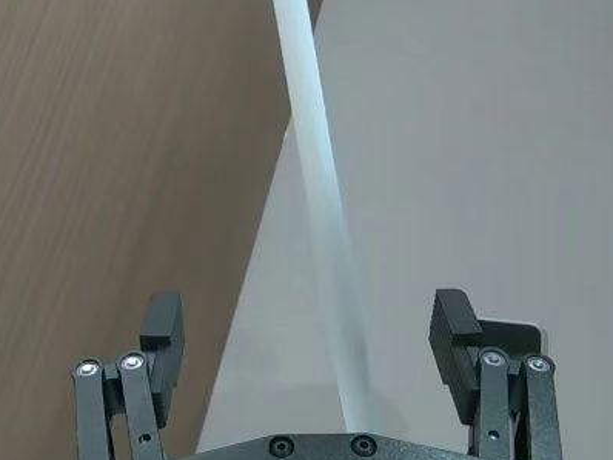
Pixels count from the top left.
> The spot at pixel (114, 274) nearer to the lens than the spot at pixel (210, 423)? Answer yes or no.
yes
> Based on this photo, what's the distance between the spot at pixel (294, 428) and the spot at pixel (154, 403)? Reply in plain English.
I get 0.741 metres.
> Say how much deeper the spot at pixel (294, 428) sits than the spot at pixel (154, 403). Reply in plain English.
By about 0.704 metres.
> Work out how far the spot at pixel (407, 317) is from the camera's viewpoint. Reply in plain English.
It's about 0.853 metres away.
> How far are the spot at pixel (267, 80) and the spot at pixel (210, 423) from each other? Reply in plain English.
It's about 0.503 metres.
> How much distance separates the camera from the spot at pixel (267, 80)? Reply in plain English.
That's 0.859 metres.
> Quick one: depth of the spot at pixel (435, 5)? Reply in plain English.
It's 0.937 metres away.
